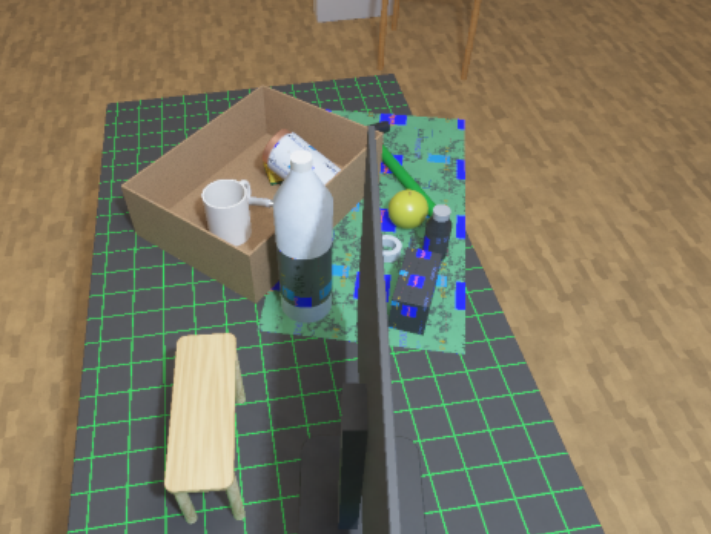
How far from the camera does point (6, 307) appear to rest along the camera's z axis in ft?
6.326

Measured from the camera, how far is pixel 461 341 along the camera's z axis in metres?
1.039

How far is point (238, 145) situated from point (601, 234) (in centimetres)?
143.0

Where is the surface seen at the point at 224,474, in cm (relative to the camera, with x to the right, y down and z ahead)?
(-15.4, 24.5, 71.7)

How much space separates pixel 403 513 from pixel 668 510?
3.493 feet

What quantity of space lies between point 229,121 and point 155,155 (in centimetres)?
19.9

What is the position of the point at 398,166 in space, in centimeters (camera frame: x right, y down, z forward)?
(8.6, -20.6, 130.7)

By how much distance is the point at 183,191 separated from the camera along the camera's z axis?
4.088 ft

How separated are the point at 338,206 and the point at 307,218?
1.032 feet

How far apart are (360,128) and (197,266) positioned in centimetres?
41.8

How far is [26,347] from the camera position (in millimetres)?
1827

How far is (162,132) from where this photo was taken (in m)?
1.410

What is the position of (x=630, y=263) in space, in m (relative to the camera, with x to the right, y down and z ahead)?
(0.907, -0.011, 2.154)

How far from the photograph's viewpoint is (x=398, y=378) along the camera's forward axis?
986 millimetres

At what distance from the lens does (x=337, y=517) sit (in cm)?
81.9

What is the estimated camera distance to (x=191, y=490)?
2.306 feet

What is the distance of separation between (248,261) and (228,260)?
0.174 ft

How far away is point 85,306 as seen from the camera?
194.4cm
